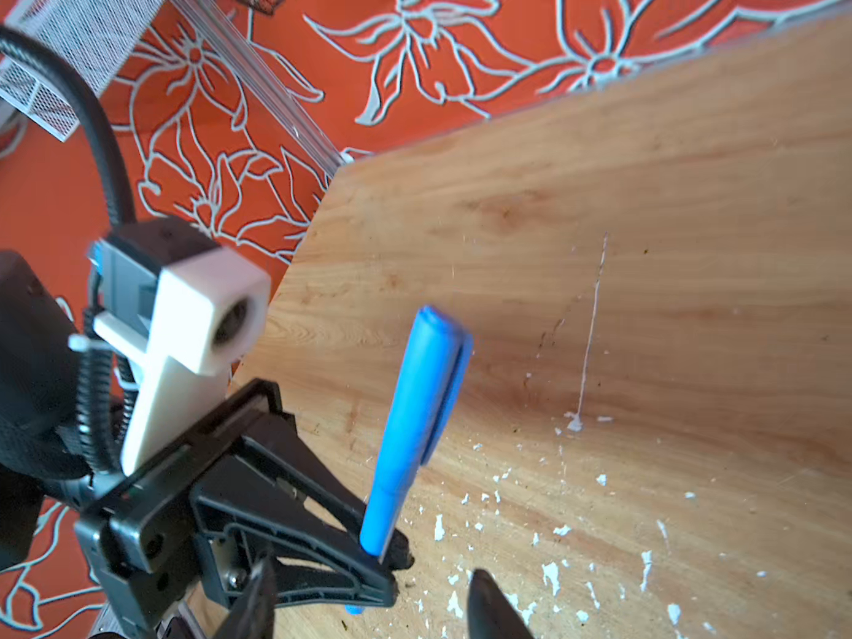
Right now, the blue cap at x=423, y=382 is 4.7 cm from the gripper tips.
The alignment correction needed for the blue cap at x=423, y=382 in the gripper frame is 1.4 cm right and 3.8 cm up.
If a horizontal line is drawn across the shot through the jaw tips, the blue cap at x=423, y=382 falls above it.
